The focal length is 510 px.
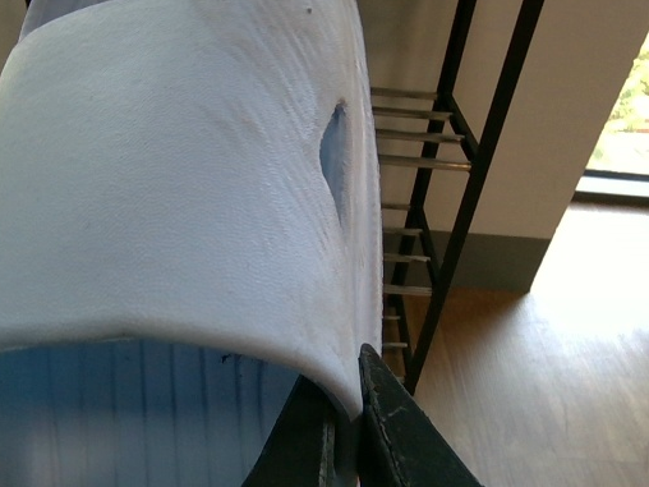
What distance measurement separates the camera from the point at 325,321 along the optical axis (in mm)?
77

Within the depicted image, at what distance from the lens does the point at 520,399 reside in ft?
2.329

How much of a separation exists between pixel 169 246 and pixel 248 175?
0.016 m

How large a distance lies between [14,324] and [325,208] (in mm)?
48

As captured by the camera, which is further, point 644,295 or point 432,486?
point 644,295

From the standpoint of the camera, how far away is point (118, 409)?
0.117 metres

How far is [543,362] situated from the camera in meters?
0.771

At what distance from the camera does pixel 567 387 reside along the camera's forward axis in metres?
0.738

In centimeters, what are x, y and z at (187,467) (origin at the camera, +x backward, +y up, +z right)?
(-11.8, -5.3, -3.3)

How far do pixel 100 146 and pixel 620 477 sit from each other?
0.751 m

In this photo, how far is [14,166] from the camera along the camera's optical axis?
8.0 cm

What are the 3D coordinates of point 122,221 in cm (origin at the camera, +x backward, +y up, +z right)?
(-6.8, 0.3, -2.8)

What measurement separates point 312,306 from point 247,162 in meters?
0.023

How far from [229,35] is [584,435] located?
74.9 cm

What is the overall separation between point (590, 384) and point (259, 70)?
807 millimetres

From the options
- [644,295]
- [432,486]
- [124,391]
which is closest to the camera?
[432,486]

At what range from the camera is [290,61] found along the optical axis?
0.287 feet

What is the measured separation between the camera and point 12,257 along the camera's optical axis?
71 mm

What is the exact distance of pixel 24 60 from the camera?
0.094 meters

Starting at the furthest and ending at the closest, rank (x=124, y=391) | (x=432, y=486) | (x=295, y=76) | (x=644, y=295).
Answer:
(x=644, y=295) > (x=124, y=391) > (x=295, y=76) > (x=432, y=486)

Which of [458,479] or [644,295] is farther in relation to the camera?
[644,295]

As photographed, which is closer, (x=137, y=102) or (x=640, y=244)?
(x=137, y=102)

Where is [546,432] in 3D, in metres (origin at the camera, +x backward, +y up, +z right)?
(-0.671, -0.247, 0.289)
